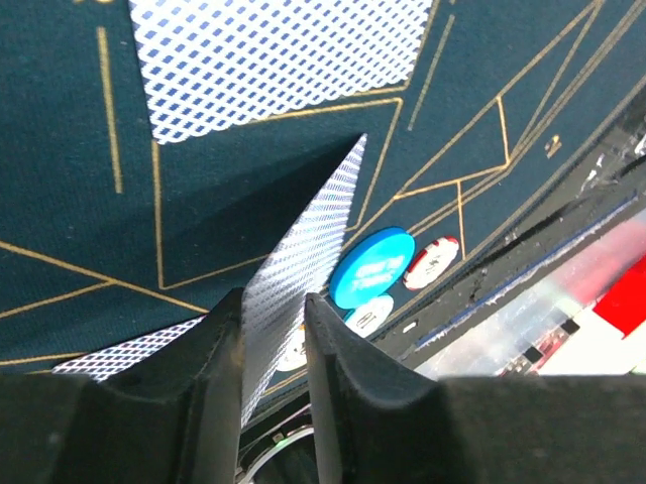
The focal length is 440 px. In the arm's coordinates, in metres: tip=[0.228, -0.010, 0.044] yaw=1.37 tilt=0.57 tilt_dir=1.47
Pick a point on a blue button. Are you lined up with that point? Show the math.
Blue button: pixel (370, 267)
Going straight down, the gripper lands at: (274, 298)
Gap right in the picture ≈ 0.063 m
Gap up in the picture ≈ -0.040 m (measured in the arm's xy plane; from this camera angle, the point appears above the landing spot)
Picture right, in the arm's axes = (cos(yaw), sin(yaw)) = (cos(1.37), sin(1.37)) = (0.199, 0.980)
Picture up, in the arm's axes = (-sin(yaw), cos(yaw)) = (-0.980, 0.199)
Move = gap right * picture right + gap up * picture up = 0.063 * (0.199, 0.980) + (-0.040) * (-0.980, 0.199) = (0.052, 0.054) m
New position = tip + move = (0.228, -0.010) + (0.052, 0.054) = (0.280, 0.044) m
Length of the move = sqrt(0.052^2 + 0.054^2) = 0.075 m
Lined up (within 0.02 m)? 0.075 >= 0.02, so no
